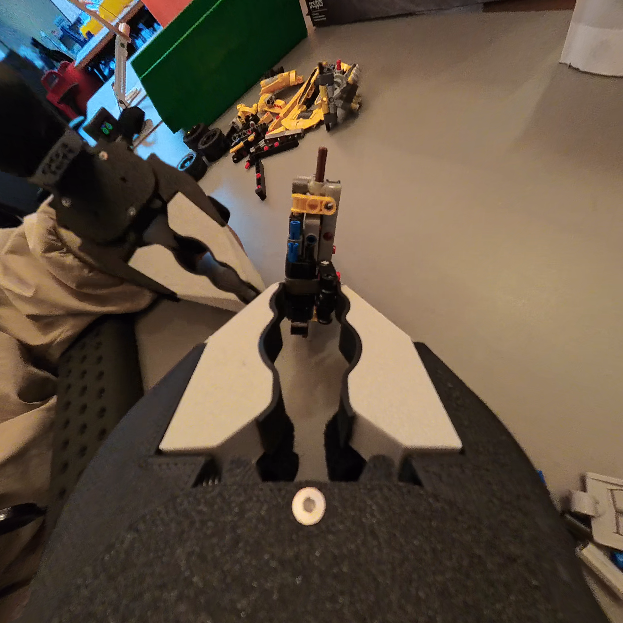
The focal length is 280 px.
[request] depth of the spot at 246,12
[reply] 41.5 centimetres
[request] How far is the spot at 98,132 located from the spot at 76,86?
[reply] 243.3 centimetres
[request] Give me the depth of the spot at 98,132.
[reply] 73.1 centimetres
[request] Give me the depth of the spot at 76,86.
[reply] 226.8 centimetres
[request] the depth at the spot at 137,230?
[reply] 20.9 centimetres
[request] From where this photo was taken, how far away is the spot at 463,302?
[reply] 16.7 centimetres
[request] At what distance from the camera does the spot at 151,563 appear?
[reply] 4.3 centimetres
